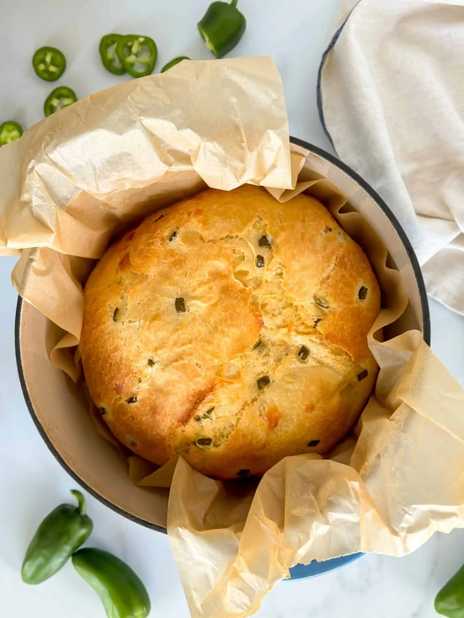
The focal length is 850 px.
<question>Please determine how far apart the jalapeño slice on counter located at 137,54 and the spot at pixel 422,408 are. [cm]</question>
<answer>33.1 centimeters.</answer>
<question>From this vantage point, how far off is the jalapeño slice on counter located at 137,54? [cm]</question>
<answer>61.8 centimeters.</answer>
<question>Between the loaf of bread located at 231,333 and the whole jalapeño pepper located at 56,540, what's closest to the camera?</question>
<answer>The loaf of bread.</answer>
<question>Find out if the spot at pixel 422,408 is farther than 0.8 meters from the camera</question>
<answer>No.</answer>
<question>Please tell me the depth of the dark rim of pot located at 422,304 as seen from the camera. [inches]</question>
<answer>19.2 inches.</answer>
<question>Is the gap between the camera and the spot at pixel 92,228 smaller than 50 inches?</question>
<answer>Yes.</answer>
